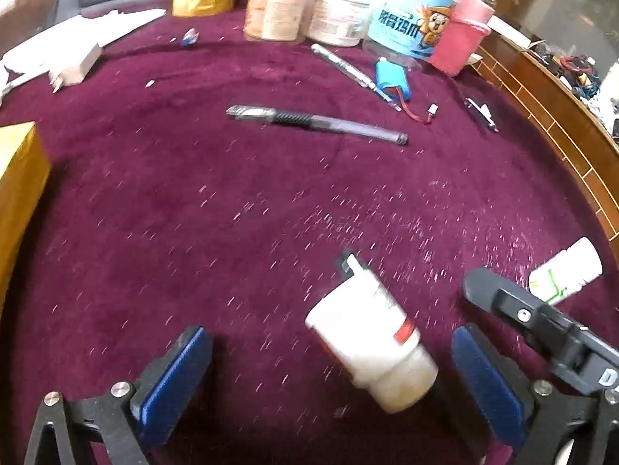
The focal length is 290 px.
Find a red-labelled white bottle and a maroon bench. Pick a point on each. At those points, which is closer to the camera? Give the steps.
Red-labelled white bottle: at (370, 339), depth: about 10.6 cm
Maroon bench: at (205, 216), depth: about 14.9 cm
Comparison: 10.6 < 14.9
Answer: red-labelled white bottle
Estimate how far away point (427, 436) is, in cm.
11.7
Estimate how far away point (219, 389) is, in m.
0.11
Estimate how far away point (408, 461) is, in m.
0.11
